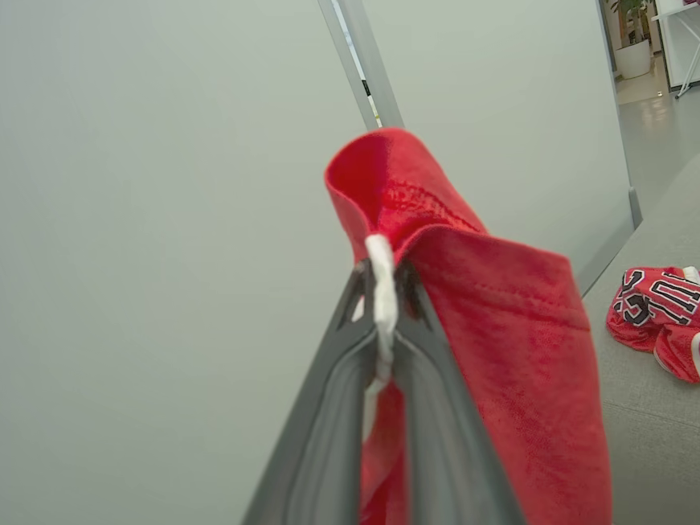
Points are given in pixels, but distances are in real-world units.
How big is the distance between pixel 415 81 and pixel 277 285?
468mm

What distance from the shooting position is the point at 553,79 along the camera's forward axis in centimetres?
100.6

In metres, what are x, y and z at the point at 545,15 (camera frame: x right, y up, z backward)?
(0.515, 0.652, -0.973)

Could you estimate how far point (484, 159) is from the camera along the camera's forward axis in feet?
2.84

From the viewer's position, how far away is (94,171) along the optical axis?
1.512 ft

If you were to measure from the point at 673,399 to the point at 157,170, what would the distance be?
70.4 cm

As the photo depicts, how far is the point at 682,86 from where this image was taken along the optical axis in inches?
118.13

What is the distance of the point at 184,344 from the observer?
1.763 feet

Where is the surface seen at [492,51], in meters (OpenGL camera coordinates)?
(0.325, 0.481, -0.859)

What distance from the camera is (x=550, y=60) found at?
3.272 feet

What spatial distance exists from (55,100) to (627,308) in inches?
29.70

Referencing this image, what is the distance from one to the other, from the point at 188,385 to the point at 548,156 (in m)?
0.99

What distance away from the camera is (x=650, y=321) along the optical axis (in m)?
0.51

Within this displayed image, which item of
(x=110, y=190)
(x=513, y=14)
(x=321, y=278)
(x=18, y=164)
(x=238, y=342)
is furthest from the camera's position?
(x=513, y=14)

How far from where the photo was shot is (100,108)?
45.8 cm

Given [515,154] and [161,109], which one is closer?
[161,109]

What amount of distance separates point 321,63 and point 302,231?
0.28m

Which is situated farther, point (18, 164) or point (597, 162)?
point (597, 162)

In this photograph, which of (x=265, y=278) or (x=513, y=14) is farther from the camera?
(x=513, y=14)

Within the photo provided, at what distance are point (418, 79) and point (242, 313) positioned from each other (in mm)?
540

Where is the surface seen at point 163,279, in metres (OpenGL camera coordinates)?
(-0.238, -0.021, -0.516)

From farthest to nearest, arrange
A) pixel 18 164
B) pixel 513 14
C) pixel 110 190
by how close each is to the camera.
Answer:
pixel 513 14
pixel 110 190
pixel 18 164

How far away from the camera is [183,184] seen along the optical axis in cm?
52.0
